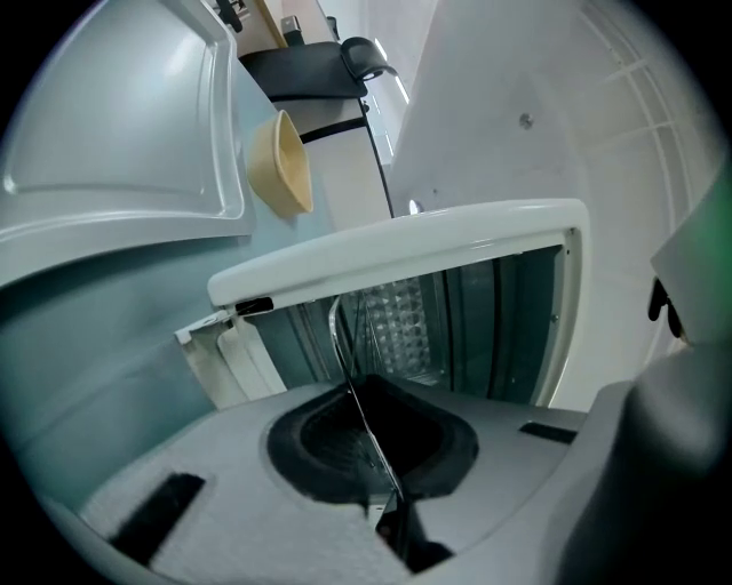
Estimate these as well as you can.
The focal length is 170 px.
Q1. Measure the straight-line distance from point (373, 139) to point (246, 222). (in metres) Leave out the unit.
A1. 0.706

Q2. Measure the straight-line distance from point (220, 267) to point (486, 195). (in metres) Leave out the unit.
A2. 4.175

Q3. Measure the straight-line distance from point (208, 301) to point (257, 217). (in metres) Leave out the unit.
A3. 0.126

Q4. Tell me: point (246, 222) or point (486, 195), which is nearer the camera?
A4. point (246, 222)

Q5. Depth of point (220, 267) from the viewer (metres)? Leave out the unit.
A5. 0.115

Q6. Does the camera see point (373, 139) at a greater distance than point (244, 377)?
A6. Yep.

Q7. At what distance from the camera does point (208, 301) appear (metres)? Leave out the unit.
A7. 0.096

